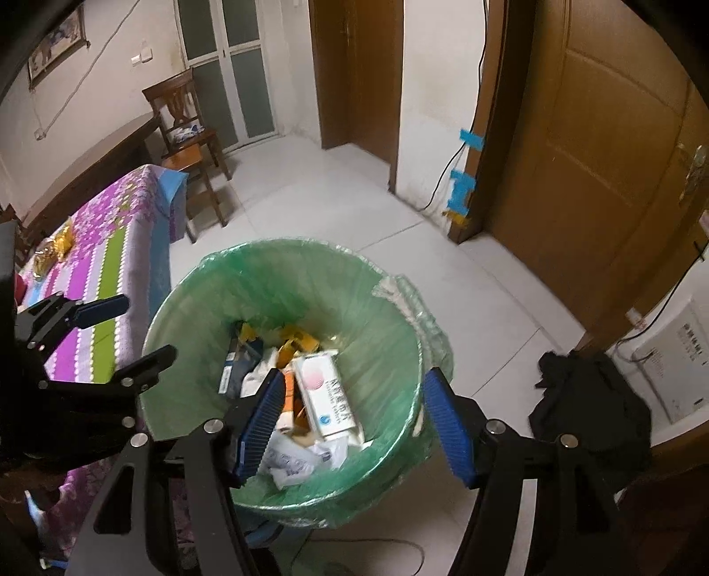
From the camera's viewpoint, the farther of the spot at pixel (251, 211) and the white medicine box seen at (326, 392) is the spot at pixel (251, 211).
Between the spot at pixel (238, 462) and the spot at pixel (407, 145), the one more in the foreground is the spot at pixel (238, 462).
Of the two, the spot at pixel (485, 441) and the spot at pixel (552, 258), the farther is the spot at pixel (552, 258).
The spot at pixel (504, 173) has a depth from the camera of 1034 millimeters.
